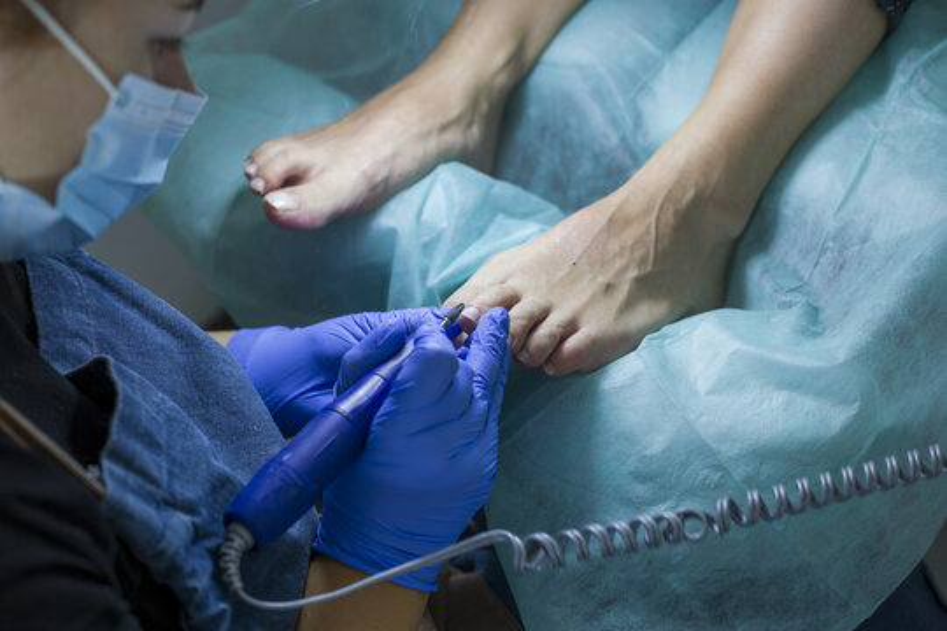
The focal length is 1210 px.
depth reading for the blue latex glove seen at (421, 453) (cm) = 78.6
